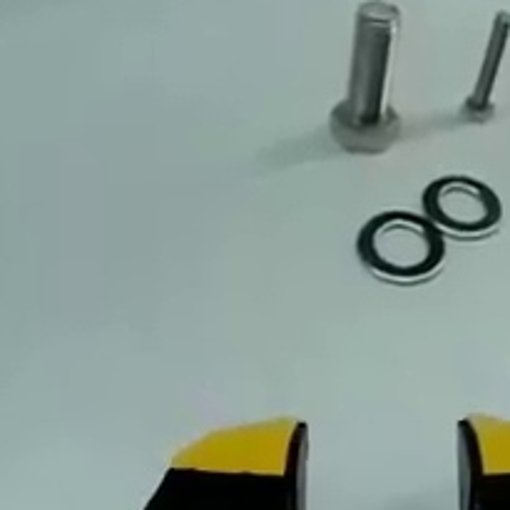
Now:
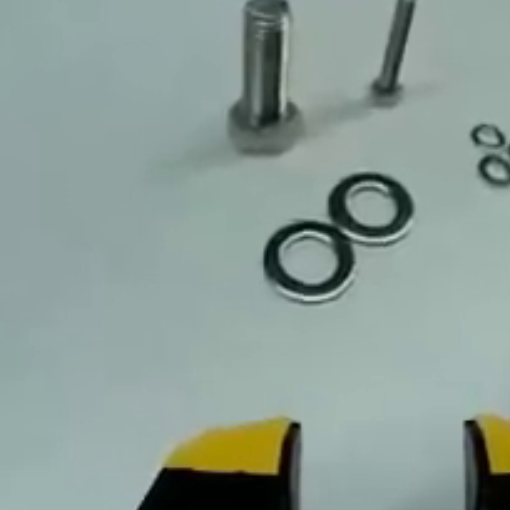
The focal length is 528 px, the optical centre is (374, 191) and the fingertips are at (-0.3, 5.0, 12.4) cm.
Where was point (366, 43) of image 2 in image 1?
[460, 66]
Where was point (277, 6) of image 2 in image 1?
[388, 10]
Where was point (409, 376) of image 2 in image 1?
[489, 363]
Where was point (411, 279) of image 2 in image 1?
[496, 275]
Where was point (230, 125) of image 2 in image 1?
[332, 123]
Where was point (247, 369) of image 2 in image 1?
[334, 341]
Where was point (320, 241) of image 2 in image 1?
[413, 231]
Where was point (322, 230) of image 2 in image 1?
[415, 221]
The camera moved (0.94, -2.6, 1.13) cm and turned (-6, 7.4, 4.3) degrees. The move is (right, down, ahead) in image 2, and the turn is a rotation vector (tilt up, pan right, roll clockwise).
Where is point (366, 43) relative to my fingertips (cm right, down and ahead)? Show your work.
In image 1: (460, 66)
Lens distortion: small
With the camera's turn undone = (460, 66) rotated by (6, -7.4, -4.3) degrees = (381, 4)
Shift in y = 4 - 43 = -39 px
Pixels from centre = 4 - 191 = -187 px
Depth = (focal length × move down - pixels from centre × move ahead) / shift = (528 × (-2.6) - (-187) × 1.13) / (-39) = (-1372.8 - (-211.31)) / (-39) = -1161.49 / (-39) = 29.8 cm
Right of the camera ≈ -0.5 cm
Down from the camera ≈ -8.5 cm
From the fingertips = (right, down, depth) - fingertips = (-0.5, -8.5, 29.8) - (-0.3, 5.0, 12.4) = (-0.2, -13.5, 17.4) cm
Between the fingers? no
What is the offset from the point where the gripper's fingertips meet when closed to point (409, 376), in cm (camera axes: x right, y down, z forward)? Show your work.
In image 1: (489, 363)
Lens distortion: noticeable, but triangulation still works here
With the camera's turn undone = (489, 363) rotated by (6, -7.4, -4.3) degrees = (427, 295)
Shift in y = 295 - 376 = -81 px
Pixels from centre = 295 - 191 = 104 px
Depth = (focal length × move down - pixels from centre × move ahead) / shift = (528 × (-2.6) - 104 × 1.13) / (-81) = (-1372.8 - 117.52) / (-81) = -1490.32 / (-81) = 18.4 cm
Right of the camera ≈ 1.3 cm
Down from the camera ≈ 6.8 cm
From the fingertips = (right, down, depth) - fingertips = (1.3, 6.8, 18.4) - (-0.3, 5.0, 12.4) = (1.6, 1.8, 6.0) cm
Between the fingers? no
